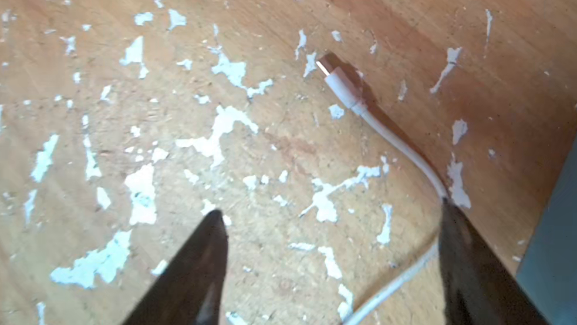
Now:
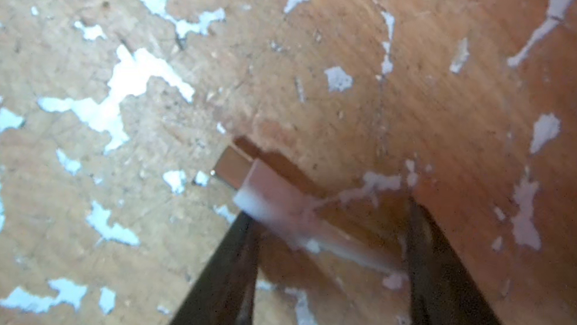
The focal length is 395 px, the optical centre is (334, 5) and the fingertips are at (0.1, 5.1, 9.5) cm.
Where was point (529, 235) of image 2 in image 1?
[462, 199]
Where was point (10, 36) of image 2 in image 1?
[161, 106]
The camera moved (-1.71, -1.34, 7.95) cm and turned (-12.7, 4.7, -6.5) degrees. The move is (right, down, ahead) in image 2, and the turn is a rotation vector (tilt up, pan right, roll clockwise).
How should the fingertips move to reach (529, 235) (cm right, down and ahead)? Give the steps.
Match in image 1: (462, 199)
Lens distortion: small
Corrected for the turn = (462, 199) rotated by (12.7, -4.7, 6.5) degrees = (403, 107)
Disparity in y = 107 - 235 = -128 px
Pixels from centre = 107 - 5 = 102 px
Depth = (focal length * move down - pixels from centre * move ahead) / disparity = (395 * (-1.34) - 102 * 7.95) / (-128) = (-529.3 - 810.9) / (-128) = -1340.2 / (-128) = 10.5 cm
Right of the camera: about 5.2 cm
Down from the camera: about 5.7 cm
Offset = (right, down, depth) - fingertips = (5.2, 5.7, 10.5) - (0.1, 5.1, 9.5) = (5.1, 0.6, 1.0) cm
Between the fingers? no
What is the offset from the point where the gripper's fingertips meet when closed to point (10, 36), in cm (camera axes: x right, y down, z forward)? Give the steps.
Match in image 1: (161, 106)
Lens distortion: small
Corrected for the turn = (161, 106) rotated by (12.7, -4.7, 6.5) degrees = (120, -3)
Disparity in x = 120 - 10 = 110 px
Pixels from centre = 120 - 334 = -214 px
Depth = (focal length * move right - pixels from centre * move ahead) / disparity = (395 * (-1.71) - (-214) * 7.95) / 110 = (-675.45 - (-1701.3)) / 110 = 1025.85 / 110 = 9.3 cm
Right of the camera = (x - centre x) * depth / focal length = (10 - 334) * 9.3 / 395 = -7.6 cm
Down from the camera = (y - centre y) * depth / focal length = (36 - 5) * 9.3 / 395 = 0.7 cm
Offset = (right, down, depth) - fingertips = (-7.6, 0.7, 9.3) - (0.1, 5.1, 9.5) = (-7.7, -4.4, -0.2) cm
Between the fingers? no
